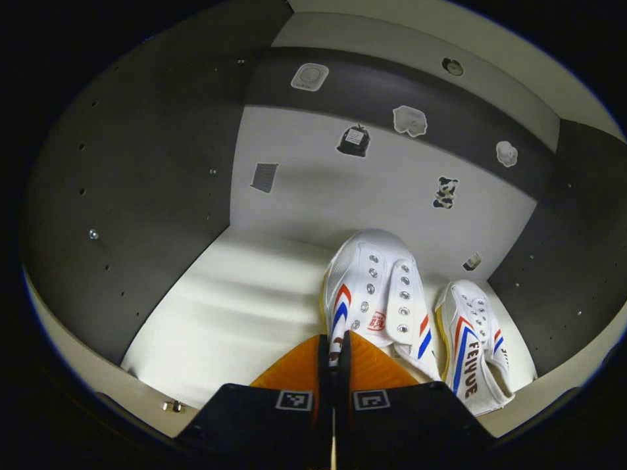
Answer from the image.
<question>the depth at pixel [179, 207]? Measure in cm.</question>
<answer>approximately 17.9 cm</answer>
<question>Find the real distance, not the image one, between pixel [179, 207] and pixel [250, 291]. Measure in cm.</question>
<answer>approximately 12.9 cm</answer>
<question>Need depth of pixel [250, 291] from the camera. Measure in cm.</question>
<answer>approximately 22.4 cm</answer>
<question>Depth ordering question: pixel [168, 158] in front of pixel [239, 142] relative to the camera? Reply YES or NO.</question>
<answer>YES</answer>
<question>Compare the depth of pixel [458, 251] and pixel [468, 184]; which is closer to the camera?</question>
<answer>pixel [468, 184]</answer>
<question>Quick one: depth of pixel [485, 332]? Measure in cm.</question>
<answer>approximately 15.3 cm</answer>
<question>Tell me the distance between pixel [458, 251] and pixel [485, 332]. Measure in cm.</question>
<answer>approximately 18.2 cm</answer>
